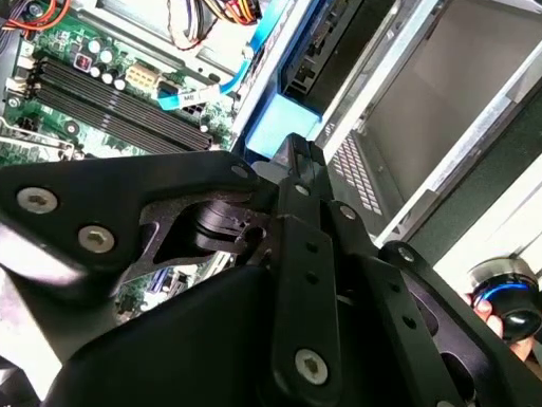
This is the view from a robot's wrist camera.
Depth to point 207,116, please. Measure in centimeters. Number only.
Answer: 31.1
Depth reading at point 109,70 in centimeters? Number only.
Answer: 28.8
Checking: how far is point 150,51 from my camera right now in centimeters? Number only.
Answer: 29.2
